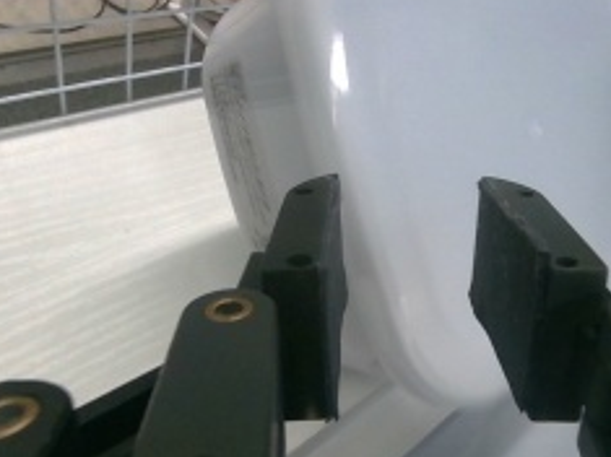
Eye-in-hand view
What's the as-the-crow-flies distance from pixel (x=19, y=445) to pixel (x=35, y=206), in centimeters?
42.6
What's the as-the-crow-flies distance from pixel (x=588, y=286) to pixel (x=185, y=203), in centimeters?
42.8
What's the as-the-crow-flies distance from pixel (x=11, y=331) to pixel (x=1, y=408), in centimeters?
34.6
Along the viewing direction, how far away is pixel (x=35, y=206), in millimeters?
448
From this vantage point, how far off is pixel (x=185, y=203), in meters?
0.482
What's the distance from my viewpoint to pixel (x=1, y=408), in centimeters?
6.6
